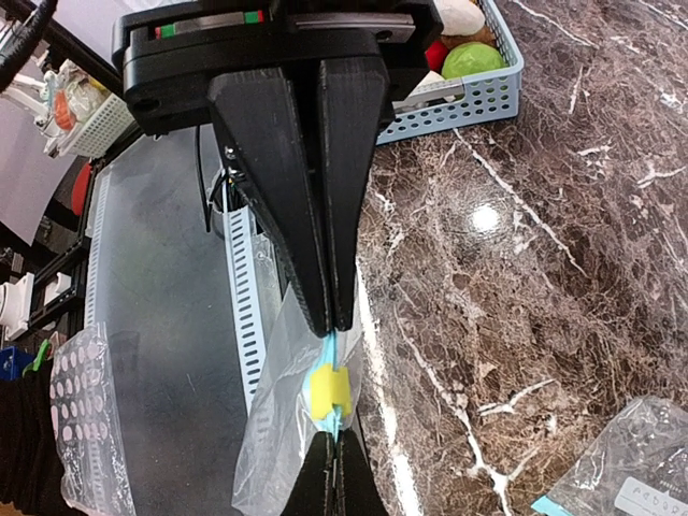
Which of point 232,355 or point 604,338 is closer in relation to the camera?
point 604,338

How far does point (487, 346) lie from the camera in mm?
299

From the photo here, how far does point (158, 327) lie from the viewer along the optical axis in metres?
0.476

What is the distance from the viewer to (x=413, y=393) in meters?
0.313

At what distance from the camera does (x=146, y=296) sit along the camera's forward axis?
0.509 m

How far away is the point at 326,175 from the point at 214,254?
408 mm

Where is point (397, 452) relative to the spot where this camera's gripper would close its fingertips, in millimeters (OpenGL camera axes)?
(57, -123, -207)

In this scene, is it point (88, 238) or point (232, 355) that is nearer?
point (232, 355)

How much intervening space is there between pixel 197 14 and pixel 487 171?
336mm

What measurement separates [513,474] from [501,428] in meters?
0.044

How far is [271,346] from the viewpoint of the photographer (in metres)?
0.376

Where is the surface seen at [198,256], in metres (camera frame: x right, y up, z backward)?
(-0.187, 0.003, -0.484)

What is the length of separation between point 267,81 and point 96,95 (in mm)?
830

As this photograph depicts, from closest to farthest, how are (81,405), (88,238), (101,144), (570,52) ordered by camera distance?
(570,52)
(81,405)
(88,238)
(101,144)

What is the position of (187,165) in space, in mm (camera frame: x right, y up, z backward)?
(-246, 157, -572)

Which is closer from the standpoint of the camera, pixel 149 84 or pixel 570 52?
pixel 149 84

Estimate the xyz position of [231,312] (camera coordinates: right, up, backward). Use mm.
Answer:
(-123, -64, -428)

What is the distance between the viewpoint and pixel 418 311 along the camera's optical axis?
1.106 ft

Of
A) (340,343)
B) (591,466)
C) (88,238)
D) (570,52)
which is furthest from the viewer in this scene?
(88,238)

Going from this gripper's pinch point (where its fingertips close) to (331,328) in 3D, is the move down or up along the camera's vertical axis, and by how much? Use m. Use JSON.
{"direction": "up", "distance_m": 0.031}

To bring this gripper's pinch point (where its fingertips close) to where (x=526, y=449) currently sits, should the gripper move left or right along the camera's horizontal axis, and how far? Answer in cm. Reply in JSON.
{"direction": "right", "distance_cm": 16.2}

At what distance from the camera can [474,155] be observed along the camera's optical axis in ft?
1.194

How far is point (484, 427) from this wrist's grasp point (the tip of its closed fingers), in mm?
243

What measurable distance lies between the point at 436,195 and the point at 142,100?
1.068 ft

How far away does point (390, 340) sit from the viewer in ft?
1.112

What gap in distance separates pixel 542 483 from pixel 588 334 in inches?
5.27

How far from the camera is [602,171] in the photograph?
29.6 cm
